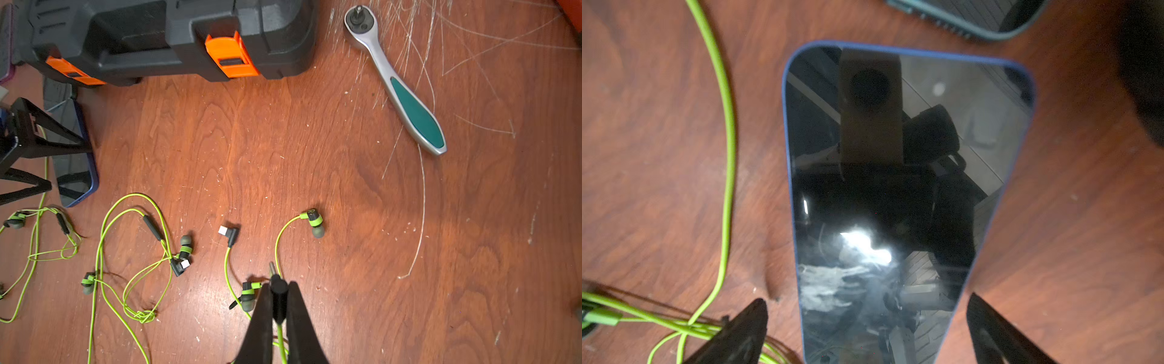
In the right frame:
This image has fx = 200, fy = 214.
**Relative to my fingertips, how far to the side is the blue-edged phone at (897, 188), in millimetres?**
11 millimetres to the right

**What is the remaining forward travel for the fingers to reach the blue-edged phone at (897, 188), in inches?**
About 0.3 inches

